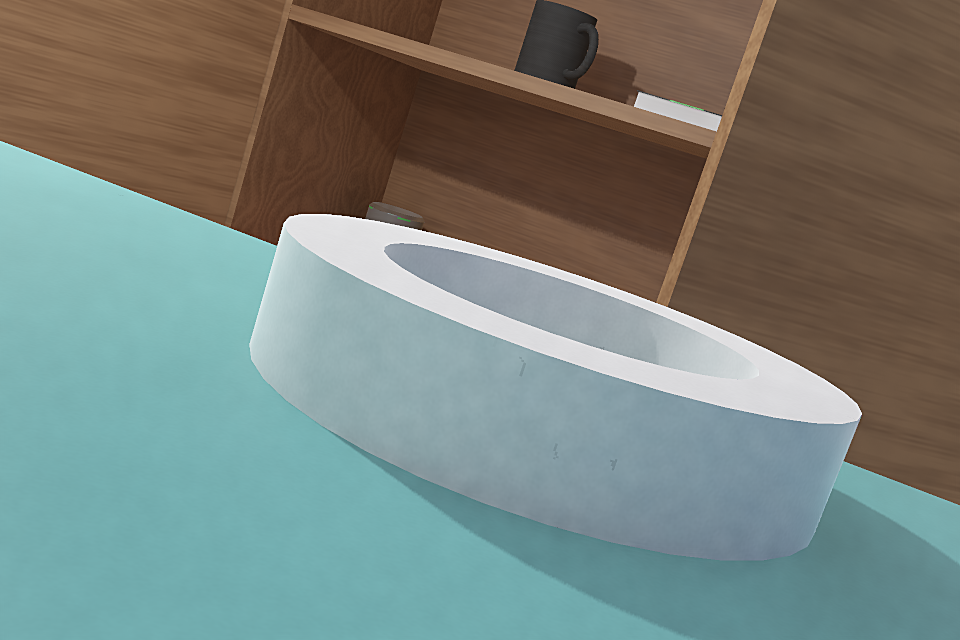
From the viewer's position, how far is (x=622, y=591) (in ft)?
0.458

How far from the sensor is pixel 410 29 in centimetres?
136.0

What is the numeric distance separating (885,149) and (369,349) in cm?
60.7

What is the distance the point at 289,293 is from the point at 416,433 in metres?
0.037

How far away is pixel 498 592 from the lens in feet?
0.417

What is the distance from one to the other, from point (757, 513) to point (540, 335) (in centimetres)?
4.4

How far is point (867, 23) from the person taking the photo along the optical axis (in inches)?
25.85

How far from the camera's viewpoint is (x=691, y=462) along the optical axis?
0.512 ft

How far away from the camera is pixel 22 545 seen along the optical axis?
0.103 meters

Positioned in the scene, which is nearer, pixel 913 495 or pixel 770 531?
pixel 770 531

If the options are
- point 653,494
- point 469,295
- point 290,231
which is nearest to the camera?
point 653,494

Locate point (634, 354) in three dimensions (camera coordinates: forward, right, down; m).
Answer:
(0.241, 0.035, 0.008)

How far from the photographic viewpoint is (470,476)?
155 mm

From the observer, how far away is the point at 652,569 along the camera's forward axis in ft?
0.495

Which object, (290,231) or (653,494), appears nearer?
(653,494)

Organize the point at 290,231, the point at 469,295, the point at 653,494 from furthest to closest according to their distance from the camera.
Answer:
the point at 469,295 → the point at 290,231 → the point at 653,494

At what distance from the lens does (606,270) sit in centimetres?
133.2

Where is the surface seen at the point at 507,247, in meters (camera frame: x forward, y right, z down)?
(1.384, 0.036, -0.095)

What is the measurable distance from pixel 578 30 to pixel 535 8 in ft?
0.188

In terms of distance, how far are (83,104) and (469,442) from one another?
96.9 centimetres

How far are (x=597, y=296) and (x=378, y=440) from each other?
96mm

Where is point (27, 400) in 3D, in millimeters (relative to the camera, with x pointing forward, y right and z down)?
(139, -59, 11)

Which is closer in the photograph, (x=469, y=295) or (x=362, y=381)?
(x=362, y=381)
